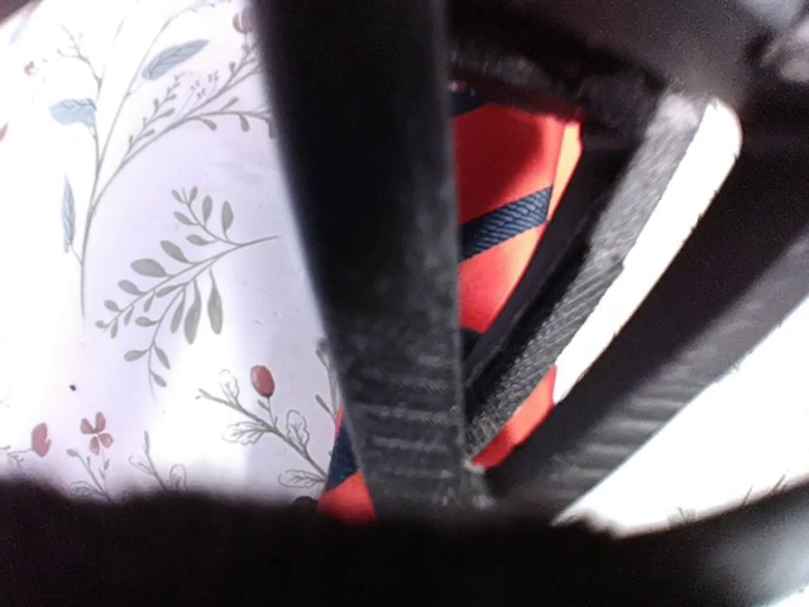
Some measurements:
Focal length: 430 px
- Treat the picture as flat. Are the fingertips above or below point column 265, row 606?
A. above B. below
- A
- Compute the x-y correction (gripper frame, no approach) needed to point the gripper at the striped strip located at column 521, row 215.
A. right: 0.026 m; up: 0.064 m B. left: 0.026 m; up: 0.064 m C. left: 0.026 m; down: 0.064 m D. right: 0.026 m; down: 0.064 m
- A
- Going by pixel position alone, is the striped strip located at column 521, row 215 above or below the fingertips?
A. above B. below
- A
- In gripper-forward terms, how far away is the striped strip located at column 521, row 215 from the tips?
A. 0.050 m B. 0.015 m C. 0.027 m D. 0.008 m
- C
